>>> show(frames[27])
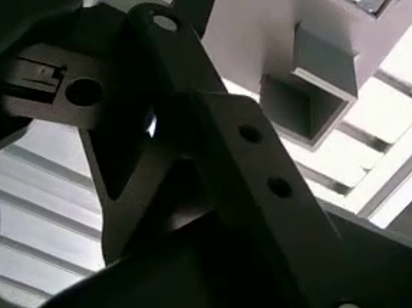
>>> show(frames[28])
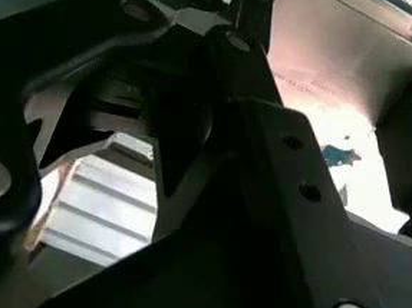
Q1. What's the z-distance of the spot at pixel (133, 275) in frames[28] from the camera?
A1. Around 2.7 inches

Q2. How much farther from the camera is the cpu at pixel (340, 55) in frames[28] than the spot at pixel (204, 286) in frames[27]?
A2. 2.7 inches

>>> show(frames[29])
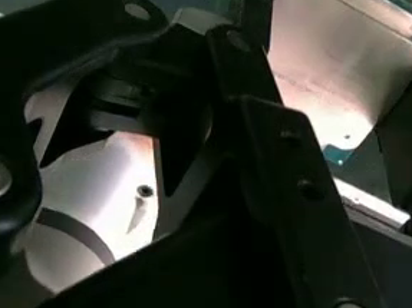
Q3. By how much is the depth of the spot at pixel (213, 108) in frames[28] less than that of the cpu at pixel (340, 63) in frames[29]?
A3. 1.7 inches

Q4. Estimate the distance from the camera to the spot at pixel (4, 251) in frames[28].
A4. Around 2.7 inches

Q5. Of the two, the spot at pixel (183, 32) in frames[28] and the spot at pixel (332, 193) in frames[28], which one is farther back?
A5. The spot at pixel (183, 32) in frames[28]

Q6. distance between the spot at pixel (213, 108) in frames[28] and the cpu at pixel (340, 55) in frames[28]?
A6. Around 2.2 inches

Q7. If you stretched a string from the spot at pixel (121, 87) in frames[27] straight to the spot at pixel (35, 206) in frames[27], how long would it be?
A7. Around 12.0 inches

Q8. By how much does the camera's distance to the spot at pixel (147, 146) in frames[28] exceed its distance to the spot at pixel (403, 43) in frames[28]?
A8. Around 5.3 inches

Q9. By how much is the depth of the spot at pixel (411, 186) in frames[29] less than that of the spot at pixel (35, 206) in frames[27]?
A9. 10.3 inches

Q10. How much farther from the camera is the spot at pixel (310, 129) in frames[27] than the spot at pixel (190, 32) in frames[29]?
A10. 6.3 inches

